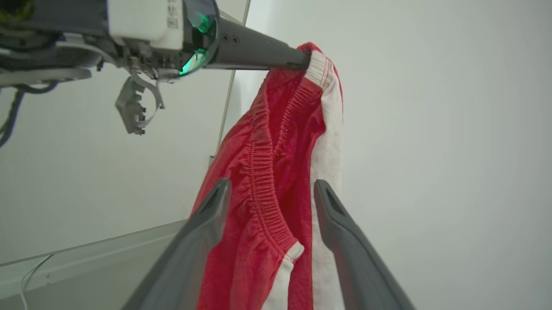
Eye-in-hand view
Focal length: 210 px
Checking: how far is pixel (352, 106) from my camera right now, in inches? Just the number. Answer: 26
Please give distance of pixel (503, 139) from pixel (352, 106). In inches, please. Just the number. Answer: 15
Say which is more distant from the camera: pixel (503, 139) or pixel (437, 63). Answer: pixel (437, 63)
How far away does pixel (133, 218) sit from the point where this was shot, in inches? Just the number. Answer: 24
